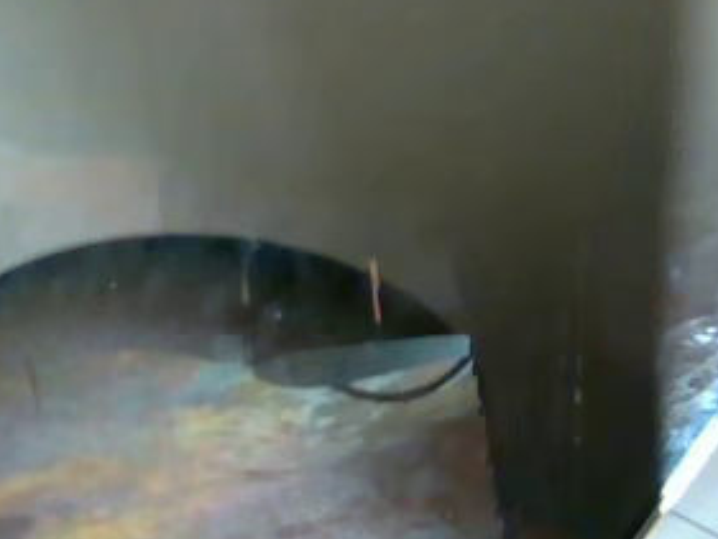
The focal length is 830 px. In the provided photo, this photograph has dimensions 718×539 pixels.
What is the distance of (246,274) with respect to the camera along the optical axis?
0.063 m

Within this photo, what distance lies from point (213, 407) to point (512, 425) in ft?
0.082

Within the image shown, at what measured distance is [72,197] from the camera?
59 millimetres

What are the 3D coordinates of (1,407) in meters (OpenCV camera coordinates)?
(-0.031, 0.012, 0.068)

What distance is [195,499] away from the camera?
7.4 centimetres

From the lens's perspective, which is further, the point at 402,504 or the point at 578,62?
the point at 402,504

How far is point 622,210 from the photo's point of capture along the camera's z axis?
0.061 metres

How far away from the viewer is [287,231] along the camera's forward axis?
2.42 inches

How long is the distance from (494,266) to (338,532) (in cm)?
3.1

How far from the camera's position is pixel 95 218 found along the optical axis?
60mm

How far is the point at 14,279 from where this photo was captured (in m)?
0.061

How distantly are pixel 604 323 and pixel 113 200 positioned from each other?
0.038 m

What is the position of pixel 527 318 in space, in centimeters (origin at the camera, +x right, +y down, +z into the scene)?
(1.2, 0.4, 6.6)

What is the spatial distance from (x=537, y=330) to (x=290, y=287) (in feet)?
0.063

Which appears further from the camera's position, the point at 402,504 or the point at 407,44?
the point at 402,504

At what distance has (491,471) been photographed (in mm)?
75

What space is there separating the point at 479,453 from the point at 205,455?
24mm

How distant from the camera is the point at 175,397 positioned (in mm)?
69

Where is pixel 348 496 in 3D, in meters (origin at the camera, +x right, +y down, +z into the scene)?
(-0.001, 0.021, 0.076)
